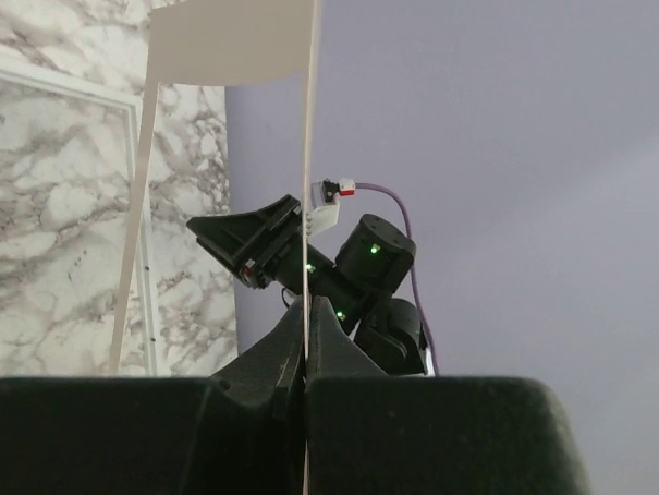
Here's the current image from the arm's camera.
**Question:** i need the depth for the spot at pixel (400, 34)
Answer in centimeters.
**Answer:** About 77.9 centimeters from the camera.

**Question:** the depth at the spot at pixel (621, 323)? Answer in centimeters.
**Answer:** 71.6 centimeters or so.

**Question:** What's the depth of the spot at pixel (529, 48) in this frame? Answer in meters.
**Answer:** Its depth is about 0.720 meters.

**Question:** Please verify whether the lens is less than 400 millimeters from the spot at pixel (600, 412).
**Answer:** No.

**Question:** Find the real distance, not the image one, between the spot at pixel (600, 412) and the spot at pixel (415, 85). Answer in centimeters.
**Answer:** Straight line: 67.3 centimeters.

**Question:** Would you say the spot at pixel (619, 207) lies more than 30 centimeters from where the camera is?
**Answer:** Yes.

